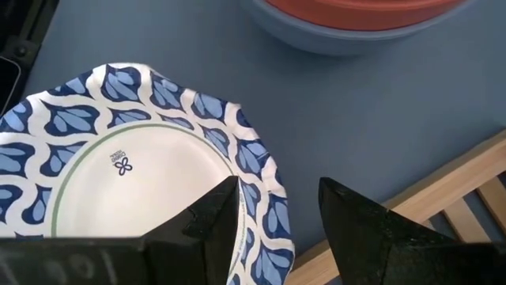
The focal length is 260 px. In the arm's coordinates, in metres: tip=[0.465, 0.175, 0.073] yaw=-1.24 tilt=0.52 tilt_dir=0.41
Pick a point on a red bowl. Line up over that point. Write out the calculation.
Red bowl: pixel (356, 15)
Going straight down, the gripper lands at: (276, 186)
Offset right in the image: about 0.031 m
Offset up in the image: about 0.069 m
Image right, in the arm's axes = (cos(yaw), sin(yaw)) = (cos(-1.24), sin(-1.24)) = (0.325, -0.946)
Image up, in the arm's axes = (-sin(yaw), cos(yaw)) = (0.946, 0.325)
Move = offset right * image right + offset up * image up = 0.031 * (0.325, -0.946) + 0.069 * (0.946, 0.325) = (0.075, -0.007) m
Target = tip + move = (0.465, 0.175) + (0.075, -0.007) = (0.540, 0.168) m
Distance to move = sqrt(0.075^2 + (-0.007)^2) = 0.075 m
Lined up before the move (within 0.02 m)? 0.075 >= 0.02, so no
